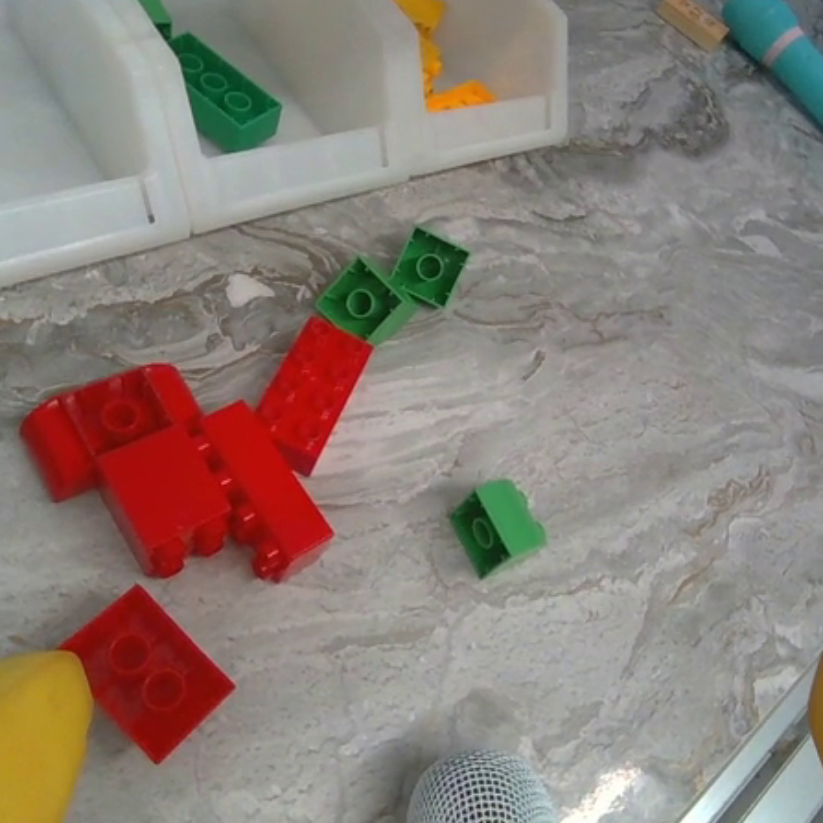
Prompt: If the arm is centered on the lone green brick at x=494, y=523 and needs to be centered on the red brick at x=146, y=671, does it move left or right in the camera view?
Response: left

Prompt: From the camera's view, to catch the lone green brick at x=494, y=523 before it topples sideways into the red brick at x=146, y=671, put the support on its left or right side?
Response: left

